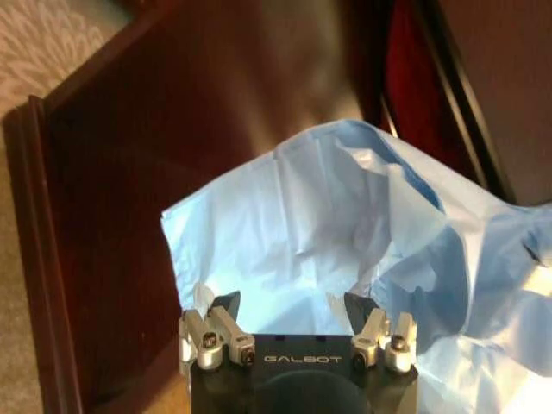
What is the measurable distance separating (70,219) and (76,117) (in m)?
0.13

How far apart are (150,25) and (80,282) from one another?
323mm

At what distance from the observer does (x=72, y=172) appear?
0.48 meters

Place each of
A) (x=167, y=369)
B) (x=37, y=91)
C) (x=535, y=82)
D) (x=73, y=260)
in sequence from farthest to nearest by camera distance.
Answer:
(x=37, y=91) → (x=73, y=260) → (x=167, y=369) → (x=535, y=82)

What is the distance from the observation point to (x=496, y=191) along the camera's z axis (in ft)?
1.01

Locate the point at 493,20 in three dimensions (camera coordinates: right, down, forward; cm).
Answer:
(23.2, -15.4, 30.3)

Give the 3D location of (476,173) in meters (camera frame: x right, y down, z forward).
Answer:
(0.236, -0.033, 0.335)

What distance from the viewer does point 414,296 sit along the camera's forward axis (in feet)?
0.78

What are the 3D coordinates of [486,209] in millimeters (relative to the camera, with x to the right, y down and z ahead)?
(182, -1, 245)

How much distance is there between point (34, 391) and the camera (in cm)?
41.3

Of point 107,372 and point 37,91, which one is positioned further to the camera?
point 37,91

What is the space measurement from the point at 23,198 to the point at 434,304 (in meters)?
0.59

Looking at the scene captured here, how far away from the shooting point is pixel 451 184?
244 millimetres

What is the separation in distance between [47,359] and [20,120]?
30.0 cm

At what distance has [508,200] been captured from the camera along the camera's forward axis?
29.2 centimetres

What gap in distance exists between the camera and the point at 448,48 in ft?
1.04

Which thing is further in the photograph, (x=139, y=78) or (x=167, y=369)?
(x=139, y=78)

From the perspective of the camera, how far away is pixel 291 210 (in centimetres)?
30.7

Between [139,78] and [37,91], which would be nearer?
[139,78]

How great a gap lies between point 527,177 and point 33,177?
26.59 inches

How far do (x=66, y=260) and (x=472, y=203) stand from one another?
54.3 cm

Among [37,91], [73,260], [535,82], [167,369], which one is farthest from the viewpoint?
[37,91]

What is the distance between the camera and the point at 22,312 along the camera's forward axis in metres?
0.43
